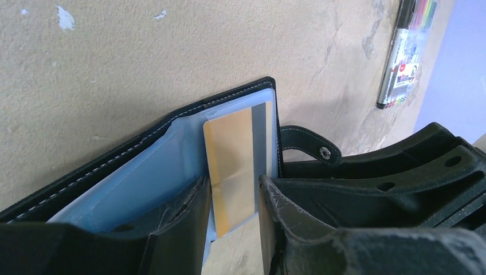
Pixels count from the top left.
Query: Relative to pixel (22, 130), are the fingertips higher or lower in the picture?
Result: lower
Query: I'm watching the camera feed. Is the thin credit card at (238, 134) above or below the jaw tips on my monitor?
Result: above
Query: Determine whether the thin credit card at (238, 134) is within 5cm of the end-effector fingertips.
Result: yes
